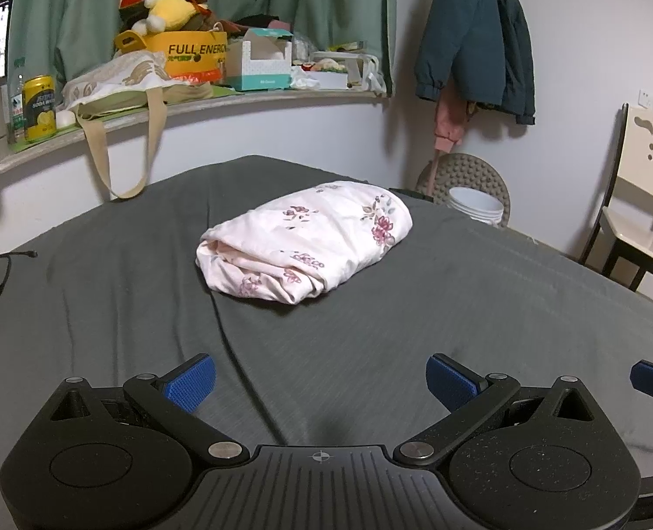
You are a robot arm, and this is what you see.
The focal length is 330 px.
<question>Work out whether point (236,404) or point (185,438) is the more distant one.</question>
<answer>Point (236,404)</answer>
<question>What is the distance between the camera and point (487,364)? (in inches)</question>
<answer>Approx. 10.3 inches</answer>
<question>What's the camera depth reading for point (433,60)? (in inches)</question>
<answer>Approx. 34.5 inches</answer>
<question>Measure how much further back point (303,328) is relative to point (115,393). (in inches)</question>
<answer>Approx. 8.3 inches</answer>
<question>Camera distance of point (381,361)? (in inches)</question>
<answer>Approx. 10.3 inches</answer>
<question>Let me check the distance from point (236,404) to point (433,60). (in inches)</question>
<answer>Approx. 43.0 inches</answer>
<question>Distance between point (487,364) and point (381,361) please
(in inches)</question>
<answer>Approx. 3.9 inches</answer>
